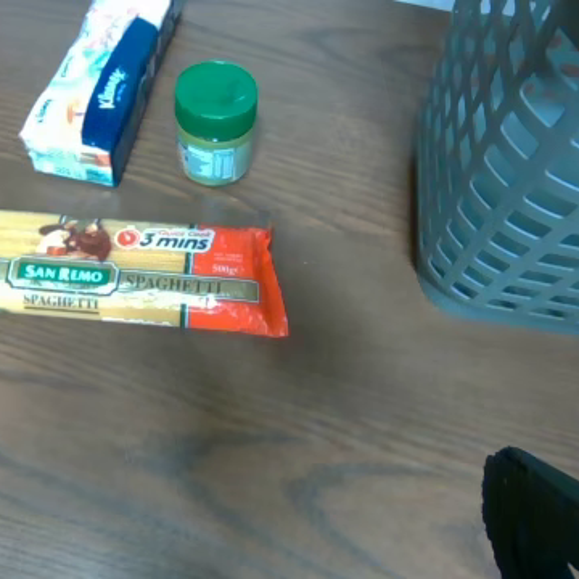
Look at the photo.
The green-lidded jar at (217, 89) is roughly 6.1 cm across.
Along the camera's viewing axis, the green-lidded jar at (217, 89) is 40.4 cm out.
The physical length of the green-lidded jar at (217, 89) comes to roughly 9.9 cm.
